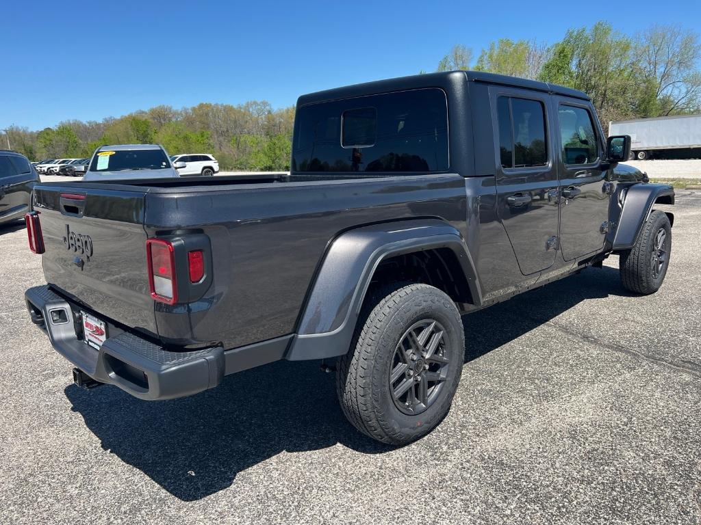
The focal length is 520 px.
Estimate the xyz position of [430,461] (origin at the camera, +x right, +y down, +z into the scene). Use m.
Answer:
(0.41, 1.02, 2.64)

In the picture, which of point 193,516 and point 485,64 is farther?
point 485,64

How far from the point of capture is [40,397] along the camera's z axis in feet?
11.3

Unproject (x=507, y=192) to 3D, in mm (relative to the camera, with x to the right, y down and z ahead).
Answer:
(1012, -452, 3332)

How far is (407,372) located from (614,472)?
3.59 feet

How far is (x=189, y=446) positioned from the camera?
2840 millimetres

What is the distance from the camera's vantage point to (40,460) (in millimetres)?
2715

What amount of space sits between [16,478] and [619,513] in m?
2.83

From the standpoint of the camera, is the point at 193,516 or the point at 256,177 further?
the point at 256,177

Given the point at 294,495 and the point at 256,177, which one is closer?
the point at 294,495

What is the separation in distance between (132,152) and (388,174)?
9330 mm

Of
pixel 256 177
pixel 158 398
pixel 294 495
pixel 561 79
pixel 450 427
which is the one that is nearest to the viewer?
pixel 158 398

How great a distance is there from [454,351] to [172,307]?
5.29ft

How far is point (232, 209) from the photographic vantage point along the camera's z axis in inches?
81.4

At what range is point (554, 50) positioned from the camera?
4738 centimetres

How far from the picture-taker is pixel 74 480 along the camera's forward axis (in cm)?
254

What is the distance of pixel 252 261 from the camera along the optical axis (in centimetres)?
215

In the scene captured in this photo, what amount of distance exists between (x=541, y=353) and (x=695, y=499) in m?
1.71

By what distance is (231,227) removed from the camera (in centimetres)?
207

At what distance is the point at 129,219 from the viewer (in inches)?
83.1

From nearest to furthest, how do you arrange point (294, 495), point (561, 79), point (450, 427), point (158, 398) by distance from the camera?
point (158, 398) < point (294, 495) < point (450, 427) < point (561, 79)

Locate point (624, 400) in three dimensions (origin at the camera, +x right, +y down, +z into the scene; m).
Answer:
(1.70, 0.86, 3.21)

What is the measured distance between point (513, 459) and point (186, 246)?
75.7 inches
